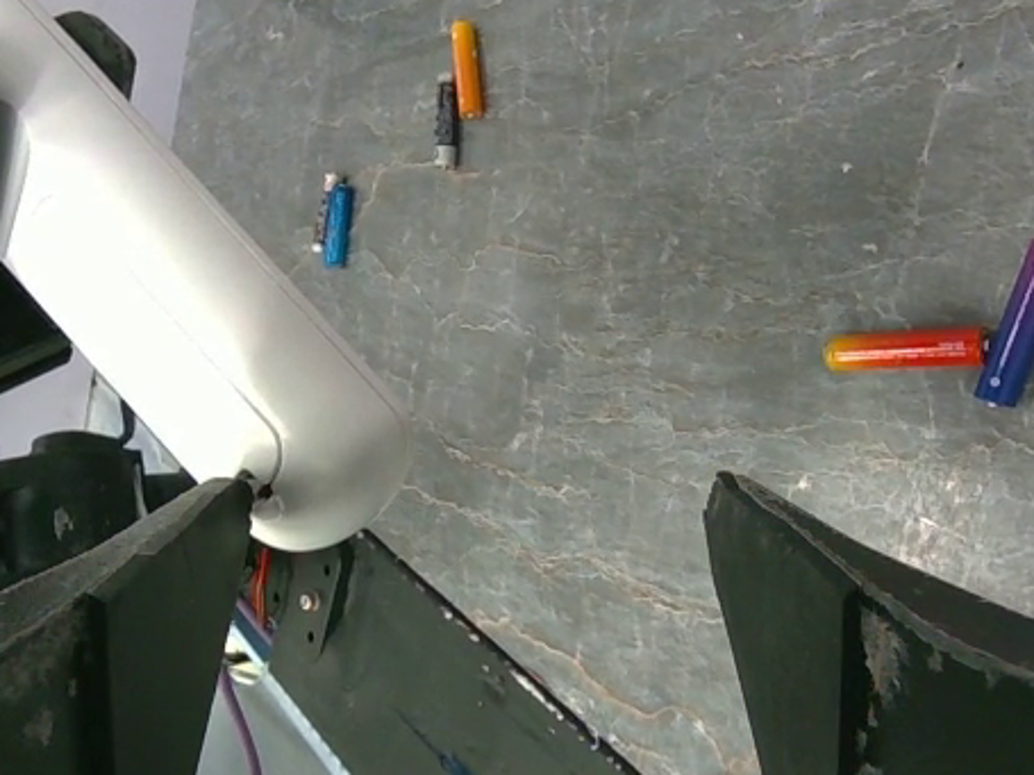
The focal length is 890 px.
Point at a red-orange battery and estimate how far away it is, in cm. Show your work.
Pixel: (939, 348)
Edges: (825, 351), (984, 347)
Span in the image = sqrt((984 - 825)**2 + (351 - 347)**2) = 159 px
Actual span ~ 4.2 cm
Depth = focal length * actual span / span in the image = 890 * 4.2 / 159 = 23.5 cm
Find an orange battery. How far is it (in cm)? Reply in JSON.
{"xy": [467, 42], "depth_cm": 39.0}
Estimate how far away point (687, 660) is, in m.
0.304
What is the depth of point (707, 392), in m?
0.301
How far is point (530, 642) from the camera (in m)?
0.360
